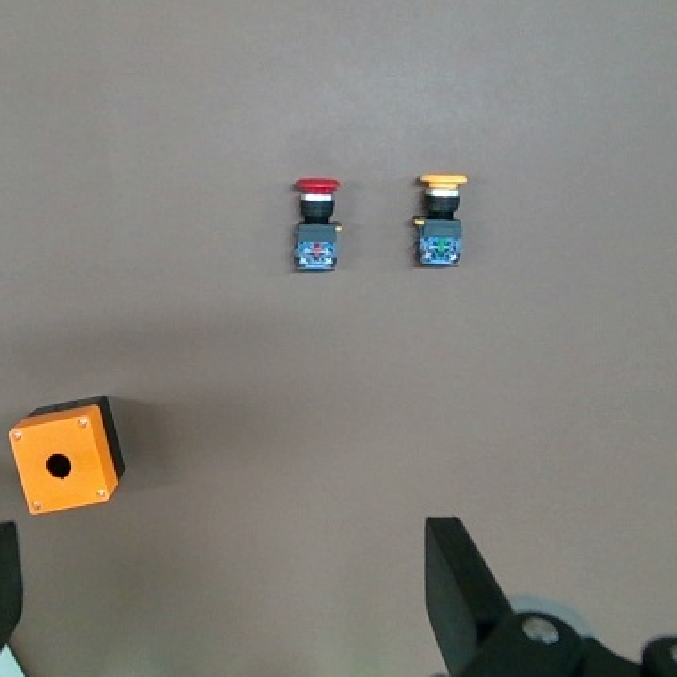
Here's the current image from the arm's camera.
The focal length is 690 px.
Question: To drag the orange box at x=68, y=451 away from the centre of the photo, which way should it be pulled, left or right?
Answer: left

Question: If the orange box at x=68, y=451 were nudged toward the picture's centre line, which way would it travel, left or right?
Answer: right

